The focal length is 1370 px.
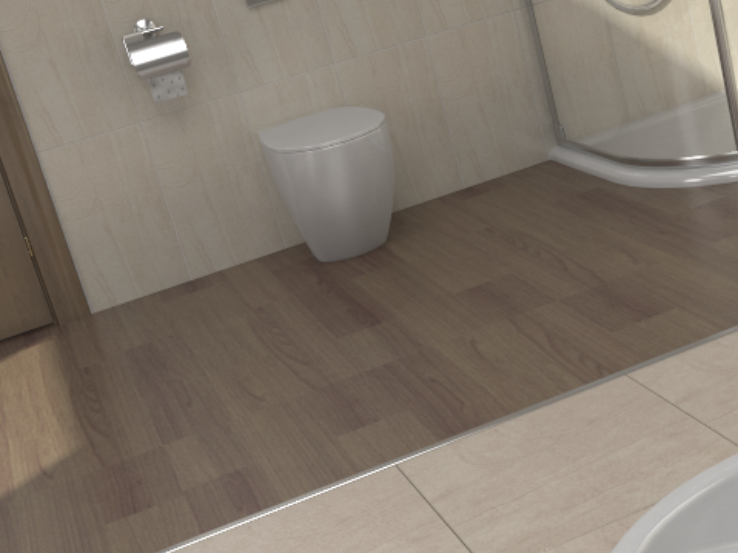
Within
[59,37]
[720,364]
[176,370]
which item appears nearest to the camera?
[720,364]

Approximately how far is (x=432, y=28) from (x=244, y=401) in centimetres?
158

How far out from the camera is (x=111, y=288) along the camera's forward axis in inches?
162

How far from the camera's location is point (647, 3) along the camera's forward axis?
366 centimetres

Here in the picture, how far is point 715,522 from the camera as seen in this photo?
220cm

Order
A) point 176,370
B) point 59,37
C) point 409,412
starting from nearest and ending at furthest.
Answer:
point 409,412, point 176,370, point 59,37

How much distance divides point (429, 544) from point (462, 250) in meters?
1.57

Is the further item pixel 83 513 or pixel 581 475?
pixel 83 513

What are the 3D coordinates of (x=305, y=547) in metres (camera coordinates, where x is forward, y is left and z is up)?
(2.39, 0.11, -0.47)

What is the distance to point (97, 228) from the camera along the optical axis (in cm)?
406

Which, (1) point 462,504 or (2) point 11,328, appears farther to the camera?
(2) point 11,328

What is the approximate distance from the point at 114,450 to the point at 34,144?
1247mm

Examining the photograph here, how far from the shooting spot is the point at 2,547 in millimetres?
2733

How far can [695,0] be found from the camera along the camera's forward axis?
3.60 m

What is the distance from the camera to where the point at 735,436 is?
2.35m

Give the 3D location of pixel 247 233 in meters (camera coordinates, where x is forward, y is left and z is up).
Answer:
(4.19, 0.37, 0.13)

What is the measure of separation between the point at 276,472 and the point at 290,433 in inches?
6.8

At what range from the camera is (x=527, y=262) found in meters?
3.51

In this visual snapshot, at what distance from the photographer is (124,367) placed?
357cm

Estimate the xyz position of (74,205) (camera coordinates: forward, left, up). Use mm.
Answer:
(4027, 850, 207)

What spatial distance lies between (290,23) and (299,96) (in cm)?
22

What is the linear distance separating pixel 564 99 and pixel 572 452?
1991 mm

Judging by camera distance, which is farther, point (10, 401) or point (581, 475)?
point (10, 401)
